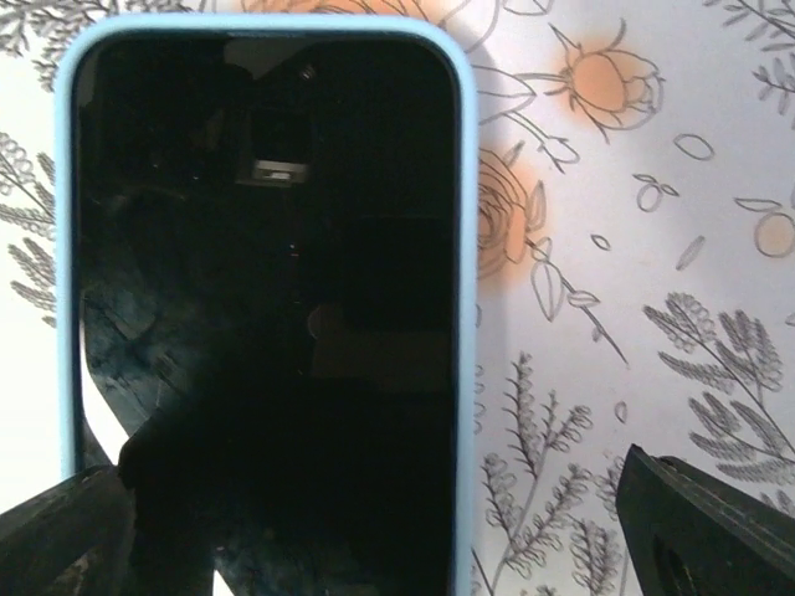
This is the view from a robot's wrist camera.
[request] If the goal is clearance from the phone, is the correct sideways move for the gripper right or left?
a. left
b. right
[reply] b
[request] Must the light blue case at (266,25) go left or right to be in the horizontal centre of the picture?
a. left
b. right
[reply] b
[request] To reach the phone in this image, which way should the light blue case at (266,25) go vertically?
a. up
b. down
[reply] b
